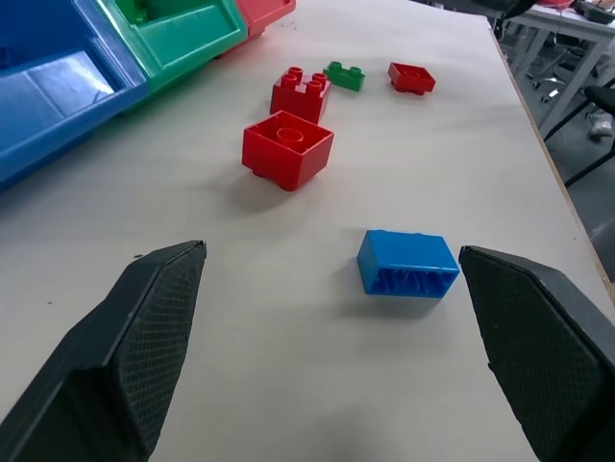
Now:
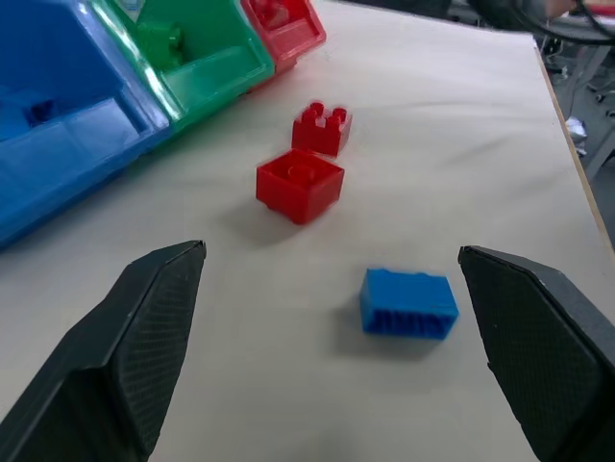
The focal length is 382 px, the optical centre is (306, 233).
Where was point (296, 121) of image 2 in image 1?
[275, 86]
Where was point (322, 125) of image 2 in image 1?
[302, 90]
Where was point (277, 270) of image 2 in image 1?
[271, 236]
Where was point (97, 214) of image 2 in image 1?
[67, 179]
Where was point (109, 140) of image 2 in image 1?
[82, 94]
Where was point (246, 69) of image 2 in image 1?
[220, 30]
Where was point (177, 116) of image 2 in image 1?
[154, 74]
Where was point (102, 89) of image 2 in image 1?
[69, 39]
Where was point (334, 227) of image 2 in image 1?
[324, 193]
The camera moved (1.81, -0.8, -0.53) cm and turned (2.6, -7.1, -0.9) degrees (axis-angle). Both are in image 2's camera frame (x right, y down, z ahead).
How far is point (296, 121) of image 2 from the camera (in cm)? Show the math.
Same point in image 1: (275, 86)
Lens distortion: small
With the camera's turn undone = (275, 86) rotated by (-2.6, 7.1, 0.9) degrees = (325, 106)
Shift in x = 325 - 296 = 29 px
Pixels from centre = 325 - 306 = 19 px
Depth = (focal length * move right - pixels from centre * move ahead) / shift = (382 * 1.81 - 19 * (-0.53)) / 29 = (691.42 - (-10.07)) / 29 = 701.49 / 29 = 24.2 cm
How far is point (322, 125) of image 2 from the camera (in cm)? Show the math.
Same point in image 1: (302, 90)
Lens distortion: small
With the camera's turn undone = (302, 90) rotated by (-2.6, 7.1, 0.9) degrees = (351, 109)
Shift in x = 351 - 322 = 29 px
Pixels from centre = 351 - 306 = 45 px
Depth = (focal length * move right - pixels from centre * move ahead) / shift = (382 * 1.81 - 45 * (-0.53)) / 29 = (691.42 - (-23.85)) / 29 = 715.27 / 29 = 24.7 cm
